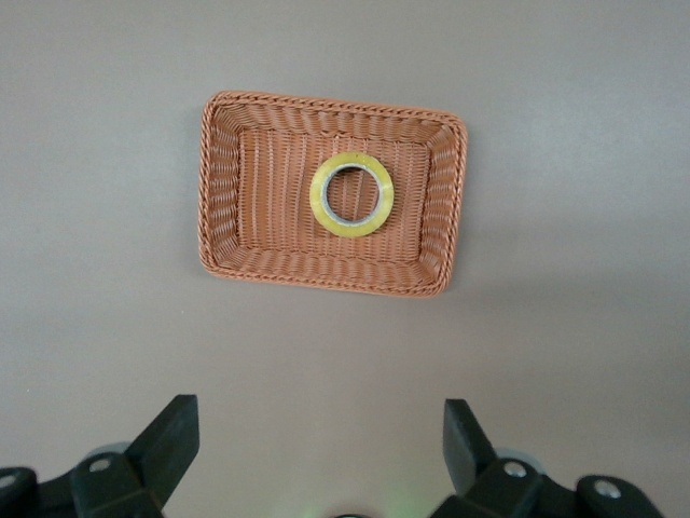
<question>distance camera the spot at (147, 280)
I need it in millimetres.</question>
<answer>The depth is 639 millimetres.</answer>
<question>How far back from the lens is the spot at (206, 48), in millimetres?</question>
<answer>About 579 millimetres from the camera.</answer>
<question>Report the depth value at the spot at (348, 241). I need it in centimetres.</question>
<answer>62.2 centimetres.</answer>
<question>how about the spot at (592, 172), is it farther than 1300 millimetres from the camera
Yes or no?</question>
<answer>No.</answer>
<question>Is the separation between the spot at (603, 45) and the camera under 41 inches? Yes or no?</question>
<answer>Yes.</answer>
